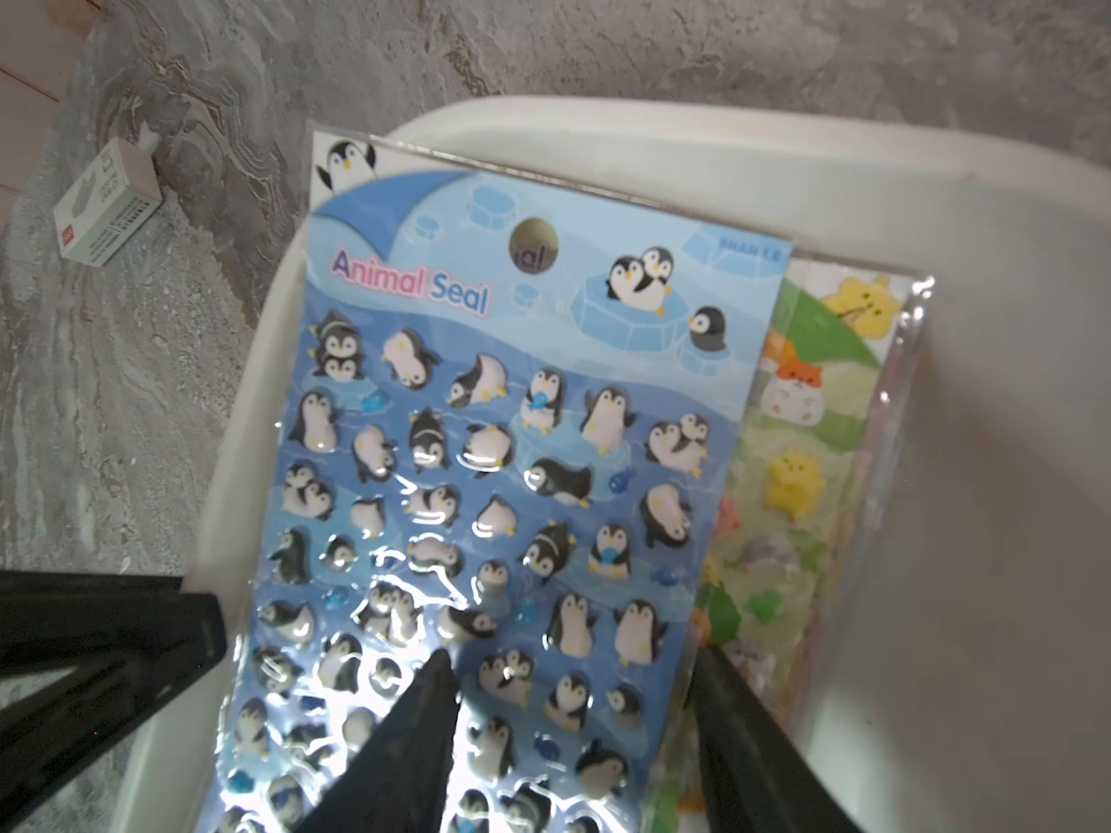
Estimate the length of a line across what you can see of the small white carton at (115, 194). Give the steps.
True size ≈ 6.5 cm
Endpoints: (64, 256), (148, 155)
Size in pixels = √((148 - 64)² + (256 - 155)²) = 131 px
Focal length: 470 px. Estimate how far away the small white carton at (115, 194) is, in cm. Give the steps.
Distance from the camera = focal length × true size / size in pixels = 470 × 6.5 / 131 = 23.3 cm
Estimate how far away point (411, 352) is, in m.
0.092
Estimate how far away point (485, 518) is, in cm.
9.1
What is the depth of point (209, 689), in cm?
10.3
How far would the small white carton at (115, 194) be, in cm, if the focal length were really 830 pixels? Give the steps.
Distance from the camera = focal length × true size / size in pixels = 830 × 6.5 / 131 = 41.2 cm
